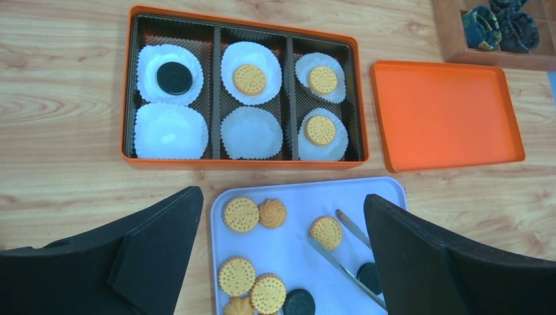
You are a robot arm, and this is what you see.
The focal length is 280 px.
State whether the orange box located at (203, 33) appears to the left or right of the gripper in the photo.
left
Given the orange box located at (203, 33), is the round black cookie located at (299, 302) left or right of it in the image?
right
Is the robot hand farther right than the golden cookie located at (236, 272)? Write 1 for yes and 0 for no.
1
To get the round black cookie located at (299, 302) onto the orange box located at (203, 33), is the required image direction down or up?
up
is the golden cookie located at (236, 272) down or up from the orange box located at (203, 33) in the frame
down
